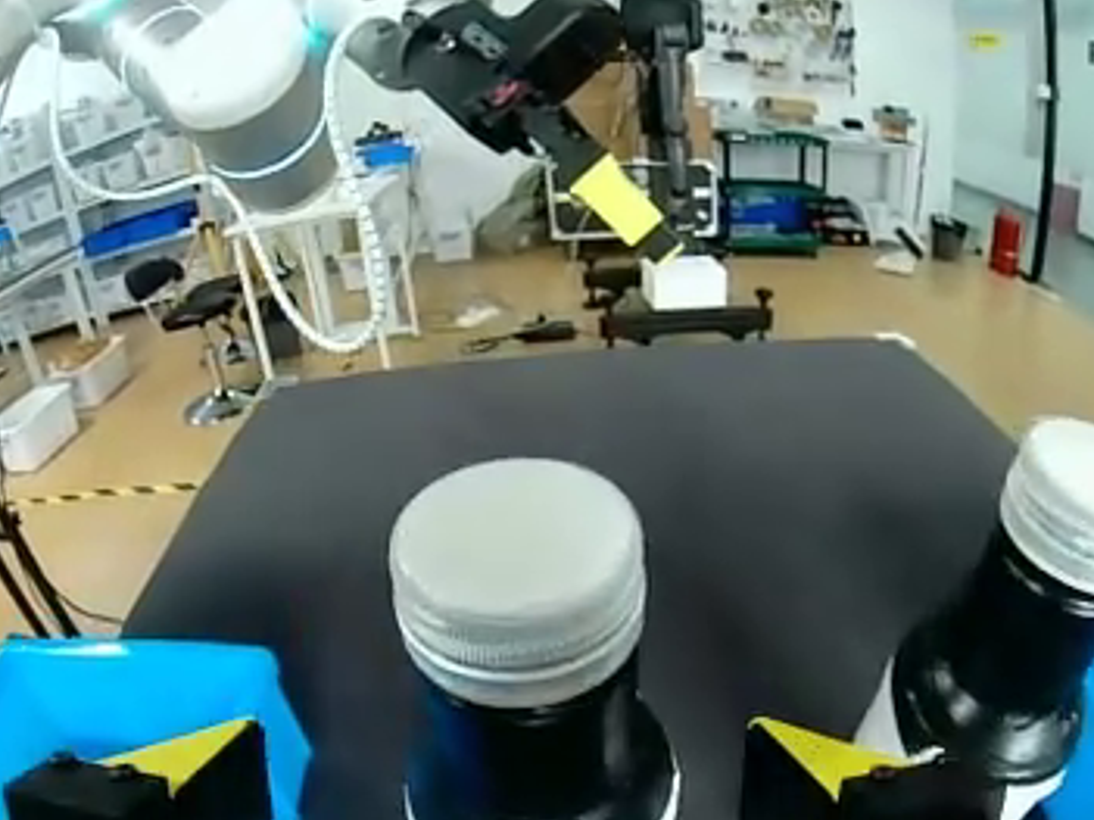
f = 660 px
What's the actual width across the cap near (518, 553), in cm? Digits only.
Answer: 3.6
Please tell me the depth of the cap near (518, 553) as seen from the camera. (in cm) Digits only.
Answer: 9.4
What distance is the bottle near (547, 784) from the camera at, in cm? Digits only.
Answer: 10.7
